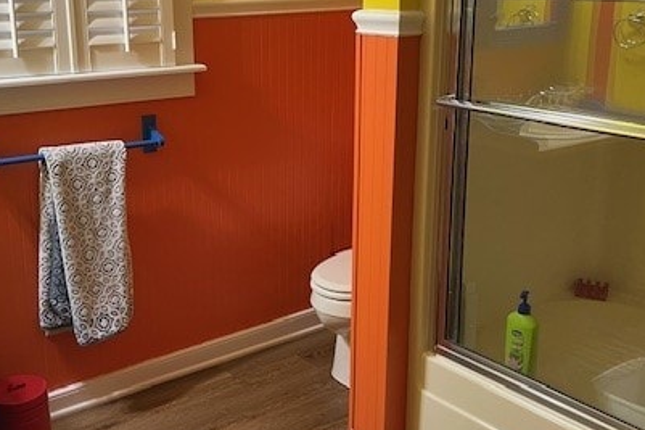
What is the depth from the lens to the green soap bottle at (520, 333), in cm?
202.9
